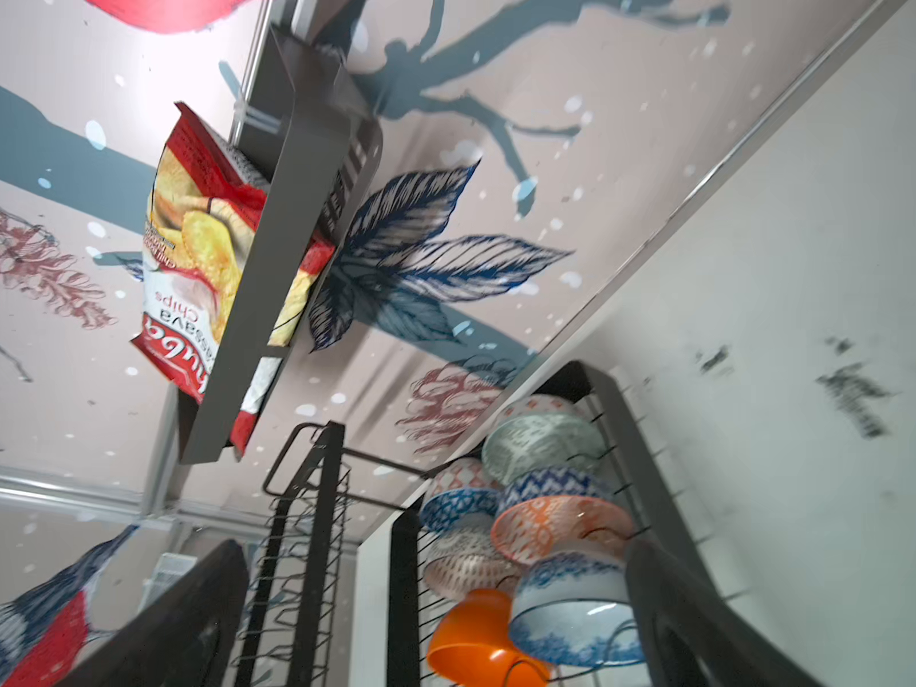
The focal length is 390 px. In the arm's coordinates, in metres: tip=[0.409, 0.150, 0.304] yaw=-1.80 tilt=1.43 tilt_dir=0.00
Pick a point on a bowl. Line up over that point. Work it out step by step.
Bowl: at (571, 626)
Spot straight below the gripper: (904, 673)
Error right in the image: about -0.177 m
Error up in the image: about 0.048 m
Image right, in the arm's axes = (cos(yaw), sin(yaw)) = (cos(-1.80), sin(-1.80)) = (-0.227, -0.974)
Image up, in the arm's axes = (-sin(yaw), cos(yaw)) = (0.974, -0.227)
Move = error right * image right + error up * image up = -0.177 * (-0.227, -0.974) + 0.048 * (0.974, -0.227) = (0.087, 0.162) m
New position = tip + move = (0.409, 0.150) + (0.087, 0.162) = (0.496, 0.312) m
Length of the move = sqrt(0.087^2 + 0.162^2) = 0.184 m
Lined up before moving (within 0.02 m)? 0.184 >= 0.02, so no
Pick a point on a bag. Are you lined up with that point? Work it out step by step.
Bag: at (208, 196)
Spot straight below the gripper: (904, 673)
Error right in the image: about -0.116 m
Error up in the image: about 0.257 m
Image right, in the arm's axes = (cos(yaw), sin(yaw)) = (cos(-1.80), sin(-1.80)) = (-0.227, -0.974)
Image up, in the arm's axes = (-sin(yaw), cos(yaw)) = (0.974, -0.227)
Move = error right * image right + error up * image up = -0.116 * (-0.227, -0.974) + 0.257 * (0.974, -0.227) = (0.277, 0.055) m
New position = tip + move = (0.409, 0.150) + (0.277, 0.055) = (0.686, 0.205) m
Length of the move = sqrt(0.277^2 + 0.055^2) = 0.282 m
Lined up (within 0.02 m)? 0.282 >= 0.02, so no
